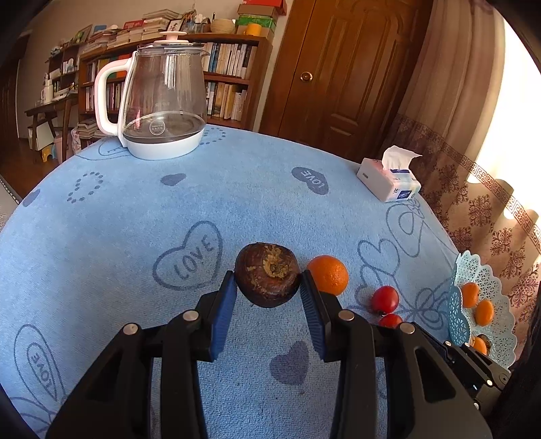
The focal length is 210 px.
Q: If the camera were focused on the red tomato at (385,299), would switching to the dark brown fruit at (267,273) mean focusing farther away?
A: no
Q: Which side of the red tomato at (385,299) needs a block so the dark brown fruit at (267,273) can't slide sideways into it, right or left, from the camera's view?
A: left
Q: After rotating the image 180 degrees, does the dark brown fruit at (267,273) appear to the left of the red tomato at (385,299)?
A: no
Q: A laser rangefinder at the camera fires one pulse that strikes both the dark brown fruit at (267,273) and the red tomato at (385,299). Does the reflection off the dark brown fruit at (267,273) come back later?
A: no
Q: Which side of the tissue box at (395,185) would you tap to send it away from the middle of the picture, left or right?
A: left
